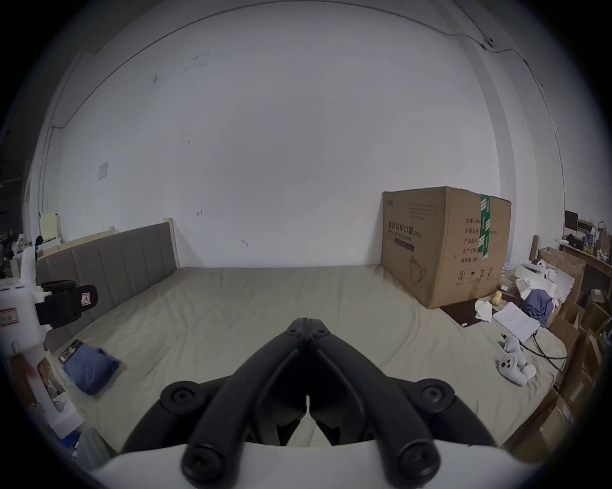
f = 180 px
distance camera the point at (321, 319)
A rough figure will do. around 0.61 m
In terms of distance to the camera, which is greater: the point at (237, 156) or the point at (161, 342)? the point at (237, 156)
Less than 1.7 m between the lens and the point at (283, 297)? yes
